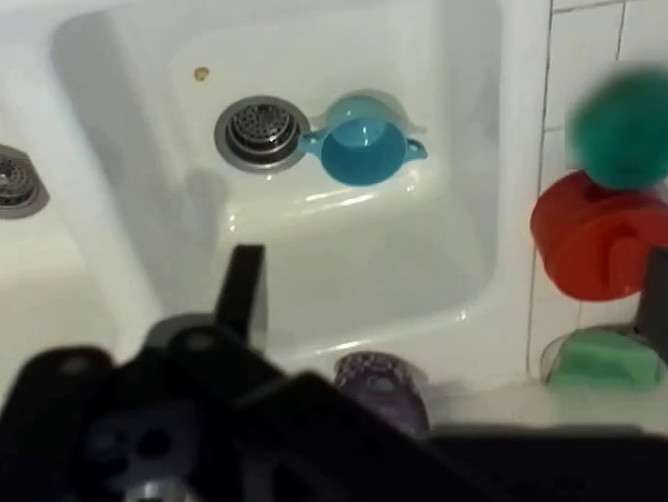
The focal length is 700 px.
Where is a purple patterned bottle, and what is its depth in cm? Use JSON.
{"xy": [373, 378], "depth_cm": 74.2}
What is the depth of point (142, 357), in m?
0.120
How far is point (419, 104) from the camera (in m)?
0.790
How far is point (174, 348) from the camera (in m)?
0.113
